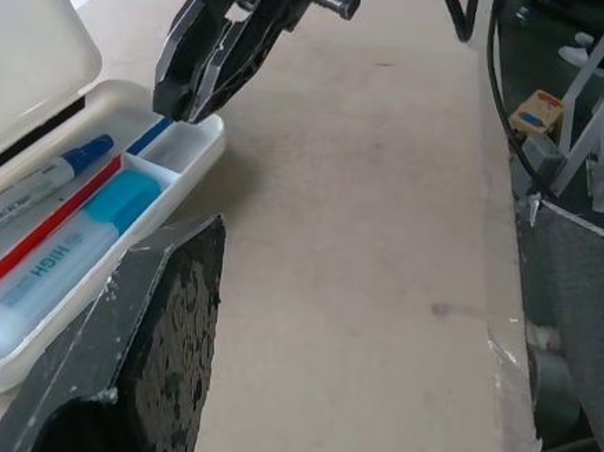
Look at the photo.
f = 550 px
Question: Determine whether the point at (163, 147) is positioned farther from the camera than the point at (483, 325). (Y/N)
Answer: Y

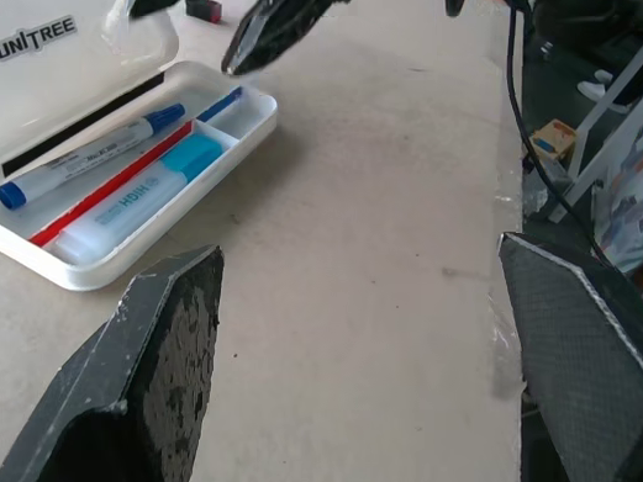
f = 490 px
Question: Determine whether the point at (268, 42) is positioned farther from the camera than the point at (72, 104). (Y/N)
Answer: N

